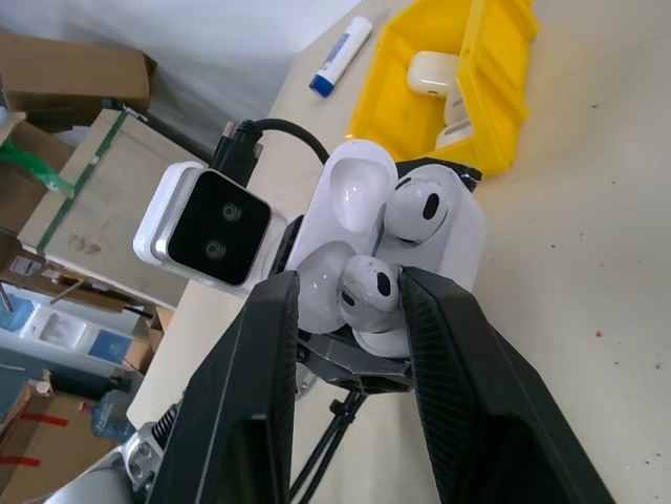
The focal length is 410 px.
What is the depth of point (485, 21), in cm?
26.4
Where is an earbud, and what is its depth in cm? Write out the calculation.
Position in the image: (415, 212)
Edge pixels: (398, 237), (435, 178)
Size in the image = √((435 − 398)² + (237 − 178)²) = 70 px
Real size ≈ 1.9 cm
Depth = focal length × real size / size in the image = 410 × 1.9 / 70 = 11.1 cm
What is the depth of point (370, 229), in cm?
11.9
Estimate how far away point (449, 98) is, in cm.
32.4
